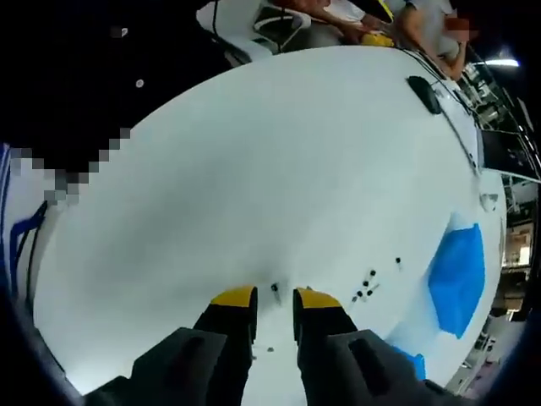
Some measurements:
Query: Depth reading at the point at <297, 202>?
Result: The depth of the point at <297, 202> is 14.4 cm.
Query: Of the two, the point at <207, 225> and the point at <389, 114>, which is closest to the camera?
Result: Measured from the camera, the closer of the point at <207, 225> and the point at <389, 114> is the point at <207, 225>.
Query: Please verify whether the lens is less than 8 cm from the point at <186, 261>. (yes/no)
Result: No
